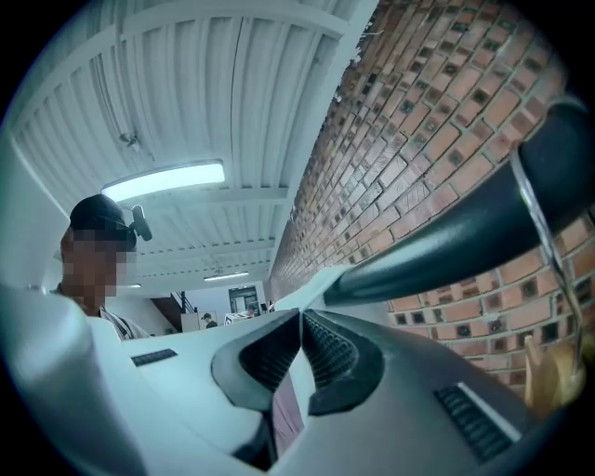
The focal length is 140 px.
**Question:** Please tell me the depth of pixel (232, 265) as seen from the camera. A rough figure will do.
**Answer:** 376 centimeters.

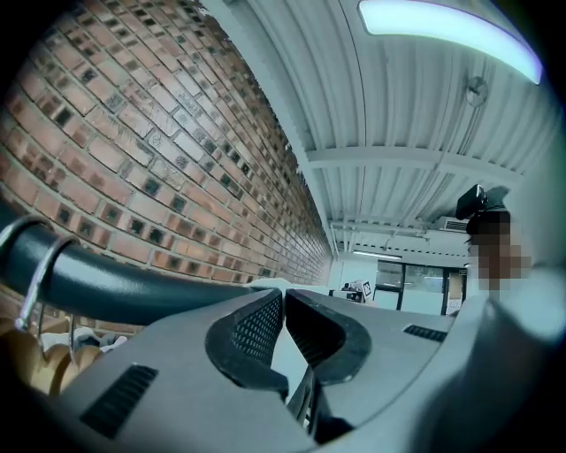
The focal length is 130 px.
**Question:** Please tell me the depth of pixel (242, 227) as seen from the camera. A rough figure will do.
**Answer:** 63 centimeters.

